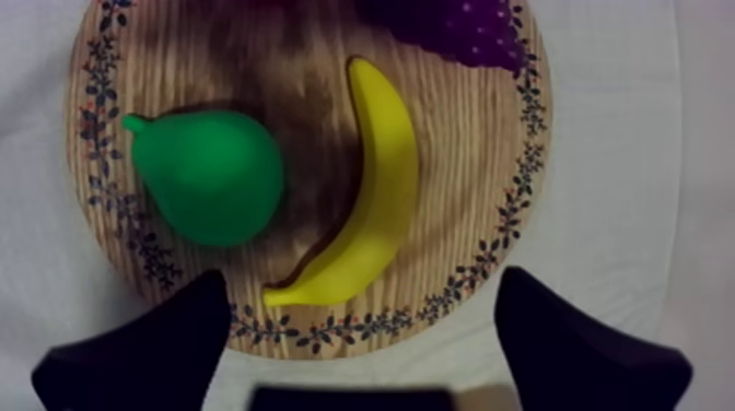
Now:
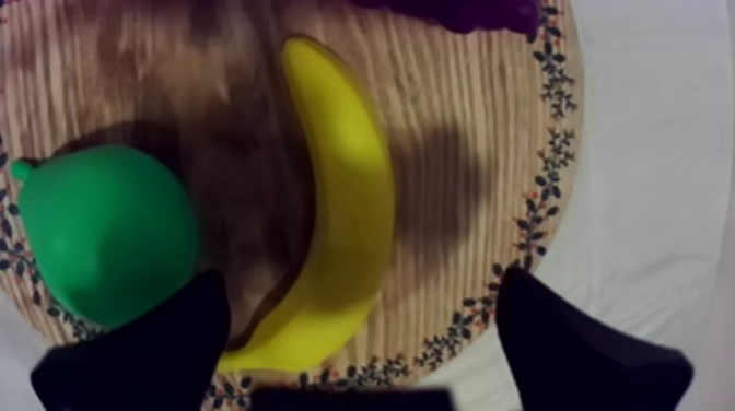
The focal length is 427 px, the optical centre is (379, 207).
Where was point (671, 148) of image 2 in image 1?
[622, 170]
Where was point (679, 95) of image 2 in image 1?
[630, 128]
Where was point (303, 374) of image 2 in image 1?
[330, 317]
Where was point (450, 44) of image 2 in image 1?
[458, 75]
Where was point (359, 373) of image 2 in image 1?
[373, 320]
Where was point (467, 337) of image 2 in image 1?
[458, 298]
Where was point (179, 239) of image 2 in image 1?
[277, 180]
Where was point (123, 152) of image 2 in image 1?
[241, 115]
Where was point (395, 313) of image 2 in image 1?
[405, 271]
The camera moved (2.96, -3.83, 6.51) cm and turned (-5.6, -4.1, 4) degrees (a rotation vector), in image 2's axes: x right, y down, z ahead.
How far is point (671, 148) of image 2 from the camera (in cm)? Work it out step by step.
In image 1: (622, 170)
Lens distortion: too large to triangulate
Estimated depth ≈ 24.4 cm
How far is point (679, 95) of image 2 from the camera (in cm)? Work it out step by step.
In image 1: (630, 128)
Lens distortion: too large to triangulate
Estimated depth ≈ 23.4 cm
